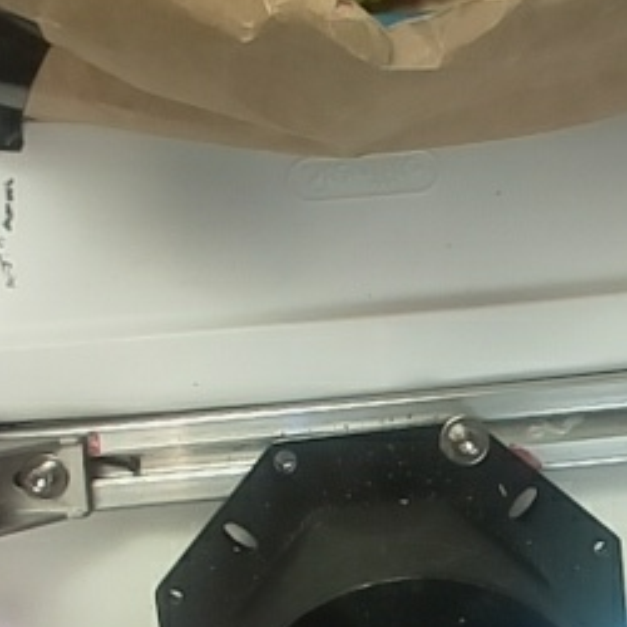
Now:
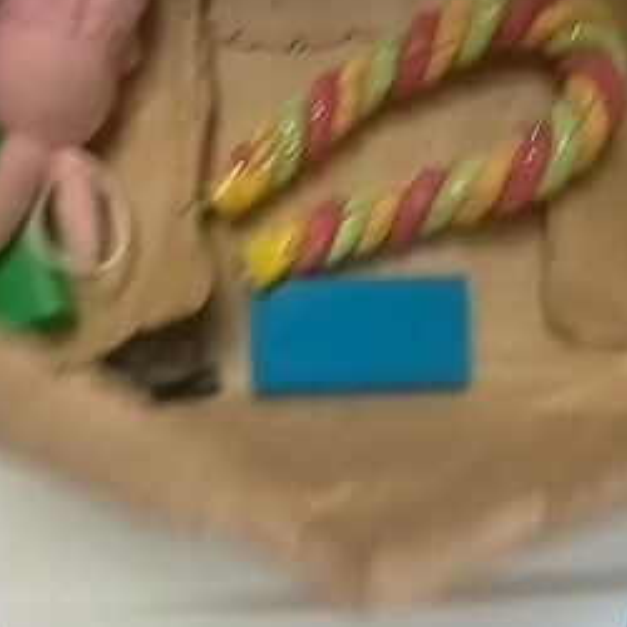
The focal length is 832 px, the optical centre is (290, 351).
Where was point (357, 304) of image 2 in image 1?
hidden
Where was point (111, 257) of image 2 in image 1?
hidden
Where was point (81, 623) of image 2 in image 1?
[146, 342]
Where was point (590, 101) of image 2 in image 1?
out of view
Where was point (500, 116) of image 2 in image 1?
out of view
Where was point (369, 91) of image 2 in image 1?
out of view
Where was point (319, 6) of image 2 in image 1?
out of view
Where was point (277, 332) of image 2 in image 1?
hidden
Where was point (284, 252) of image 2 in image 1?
out of view
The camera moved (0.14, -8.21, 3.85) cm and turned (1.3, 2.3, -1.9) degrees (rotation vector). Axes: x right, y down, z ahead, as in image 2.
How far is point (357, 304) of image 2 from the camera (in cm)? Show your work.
Same point in image 1: hidden, so can't triangulate
Depth by eye ~ 23.7 cm
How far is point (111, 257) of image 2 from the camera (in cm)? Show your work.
Same point in image 1: hidden, so can't triangulate
Depth by eye ~ 23.3 cm
